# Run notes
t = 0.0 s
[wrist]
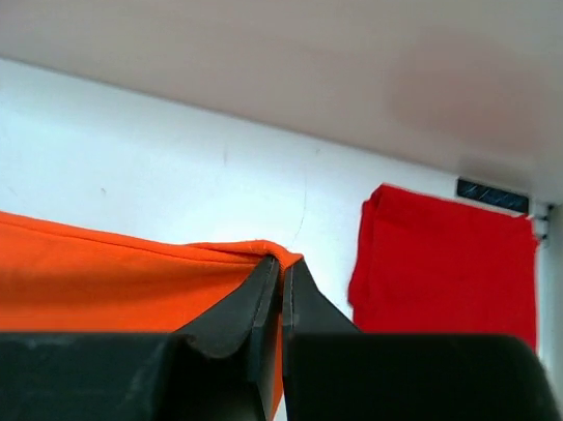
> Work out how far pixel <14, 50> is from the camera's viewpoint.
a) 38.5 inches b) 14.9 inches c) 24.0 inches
c
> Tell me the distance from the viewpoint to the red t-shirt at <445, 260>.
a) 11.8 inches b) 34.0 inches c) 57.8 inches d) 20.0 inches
d
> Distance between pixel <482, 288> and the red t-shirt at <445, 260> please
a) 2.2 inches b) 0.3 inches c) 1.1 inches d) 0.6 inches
a
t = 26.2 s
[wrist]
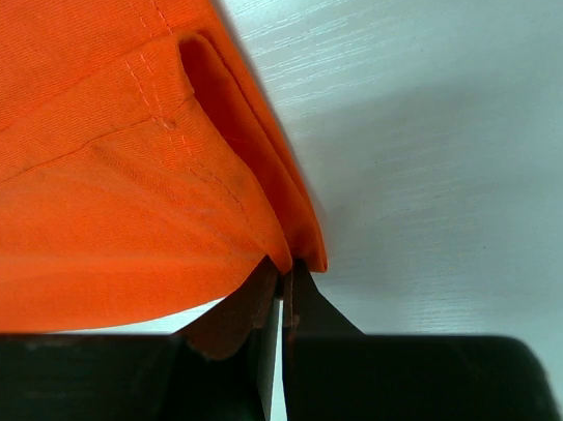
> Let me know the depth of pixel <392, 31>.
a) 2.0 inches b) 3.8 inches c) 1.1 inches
b
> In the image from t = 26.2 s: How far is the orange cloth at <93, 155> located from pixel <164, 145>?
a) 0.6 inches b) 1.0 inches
b
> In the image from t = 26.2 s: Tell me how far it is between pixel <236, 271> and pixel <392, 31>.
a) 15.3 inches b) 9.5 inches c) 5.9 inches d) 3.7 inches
d
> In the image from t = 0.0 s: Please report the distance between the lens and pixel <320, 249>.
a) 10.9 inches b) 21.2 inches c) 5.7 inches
b
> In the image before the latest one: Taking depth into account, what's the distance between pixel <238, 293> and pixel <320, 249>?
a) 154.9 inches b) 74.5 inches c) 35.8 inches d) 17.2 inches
d
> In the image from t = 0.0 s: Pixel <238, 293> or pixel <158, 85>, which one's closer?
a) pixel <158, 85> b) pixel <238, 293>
b
